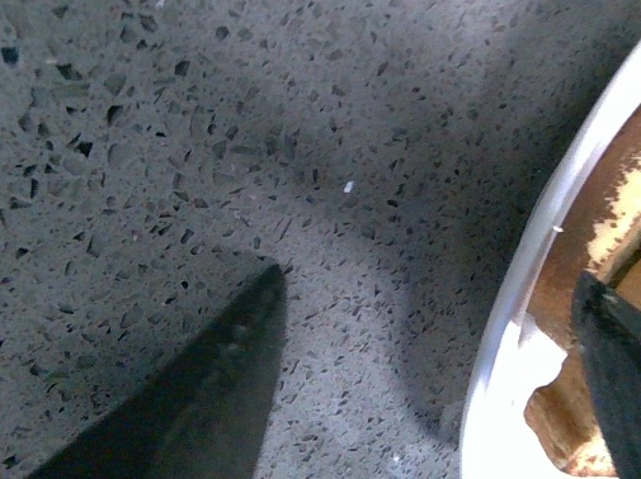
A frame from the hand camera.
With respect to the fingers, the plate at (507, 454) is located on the right.
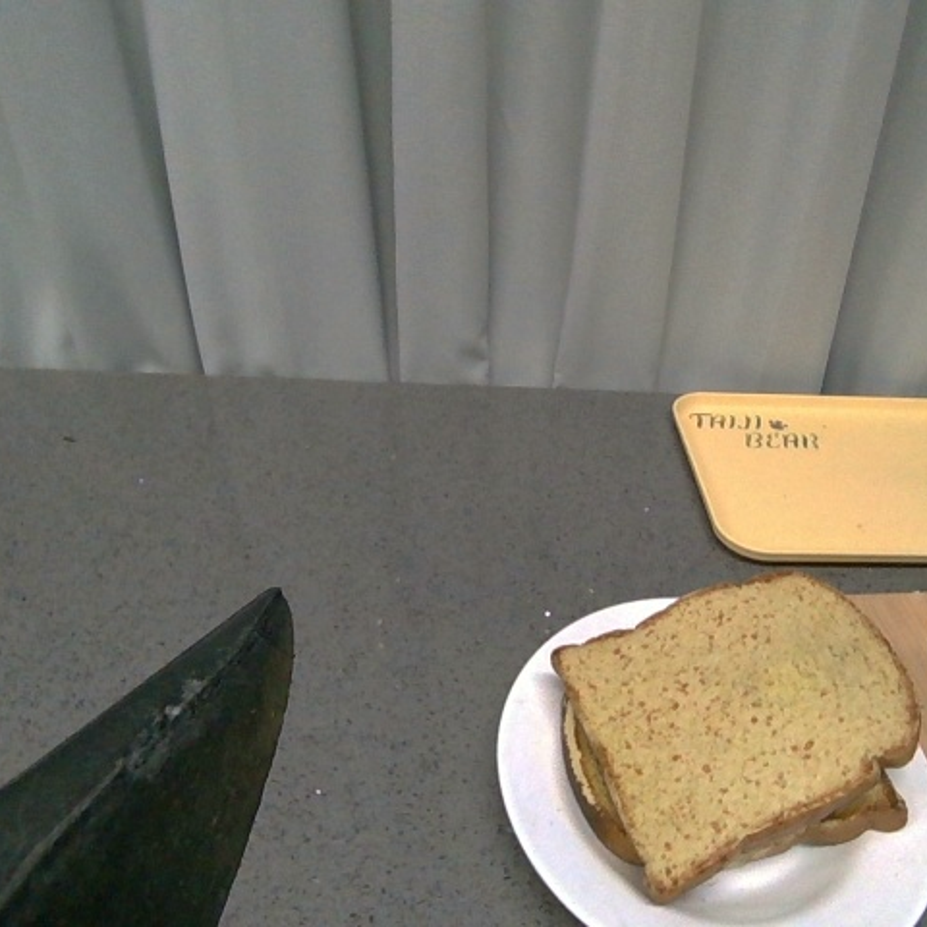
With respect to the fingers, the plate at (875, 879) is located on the right.
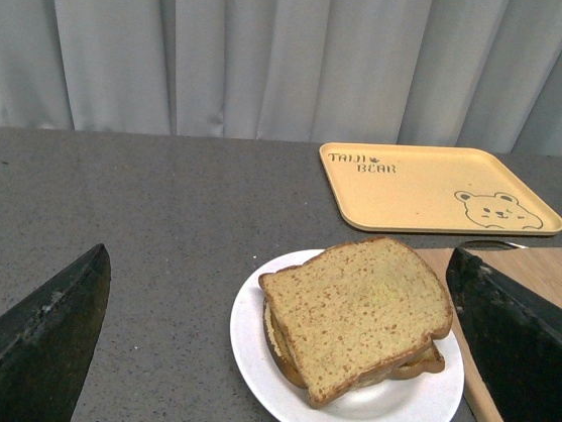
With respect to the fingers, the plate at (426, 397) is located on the right.
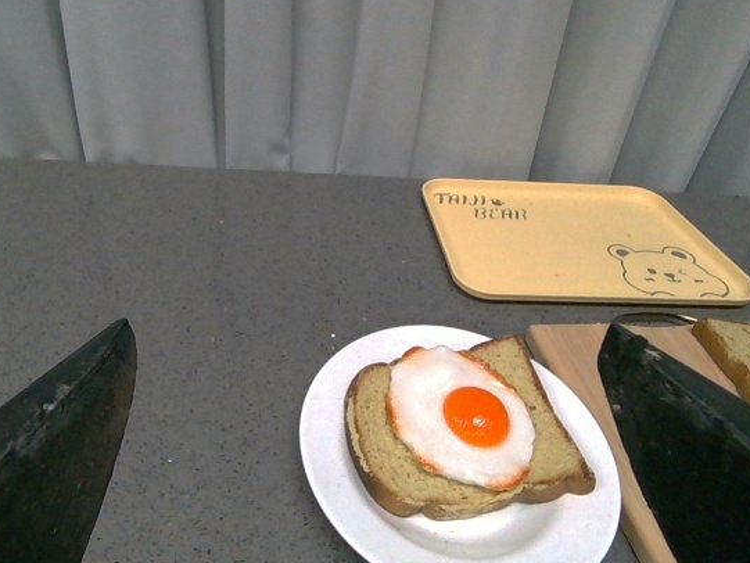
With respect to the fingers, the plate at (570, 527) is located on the right.
